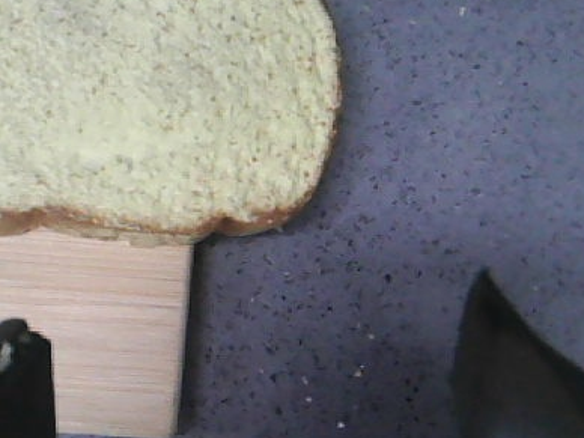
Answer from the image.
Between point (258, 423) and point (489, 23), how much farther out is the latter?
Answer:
about 5.2 centimetres
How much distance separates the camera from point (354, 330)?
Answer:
about 27.1 centimetres
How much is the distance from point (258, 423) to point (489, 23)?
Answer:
about 18.5 centimetres
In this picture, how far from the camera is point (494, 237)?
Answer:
about 28.7 centimetres
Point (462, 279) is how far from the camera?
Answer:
about 28.1 centimetres
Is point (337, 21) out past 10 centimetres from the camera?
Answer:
yes
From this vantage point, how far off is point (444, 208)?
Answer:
about 28.7 centimetres
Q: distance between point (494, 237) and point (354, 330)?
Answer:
about 6.5 centimetres
